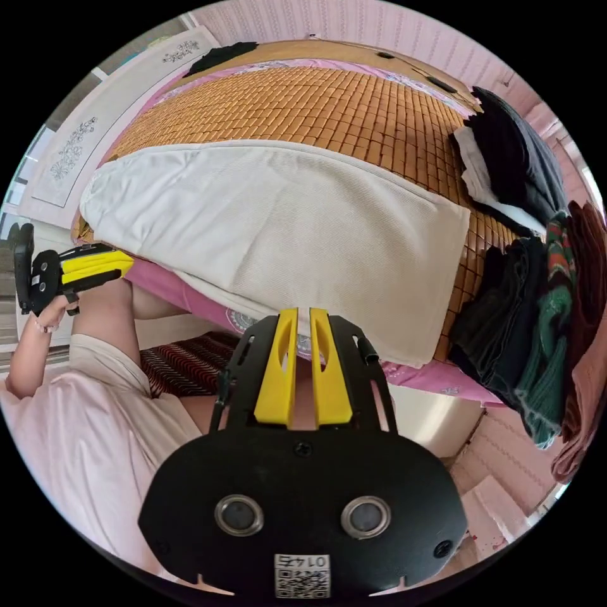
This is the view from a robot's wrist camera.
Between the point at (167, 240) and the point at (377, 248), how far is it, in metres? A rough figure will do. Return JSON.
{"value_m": 0.37}
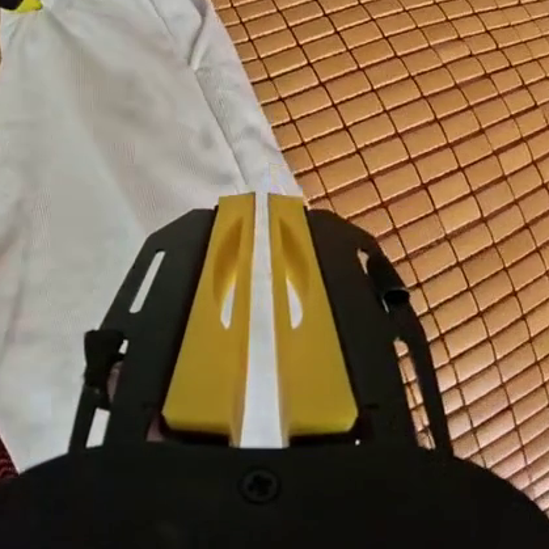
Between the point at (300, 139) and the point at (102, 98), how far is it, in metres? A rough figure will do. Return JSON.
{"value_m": 0.18}
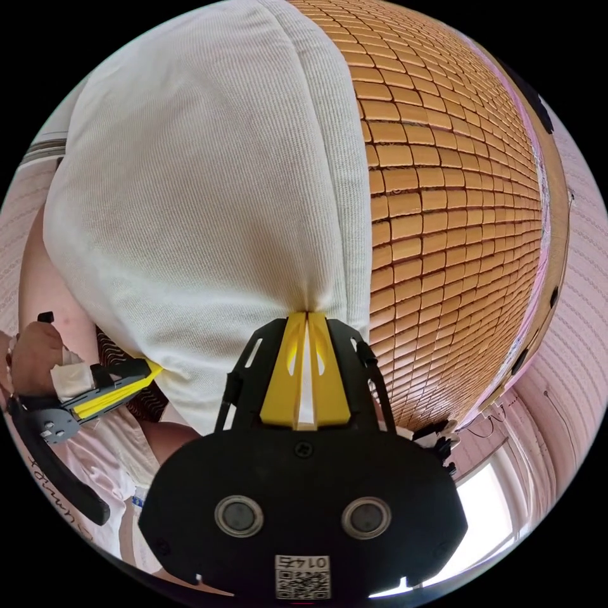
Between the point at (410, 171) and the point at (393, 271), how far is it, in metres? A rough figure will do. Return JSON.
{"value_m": 0.10}
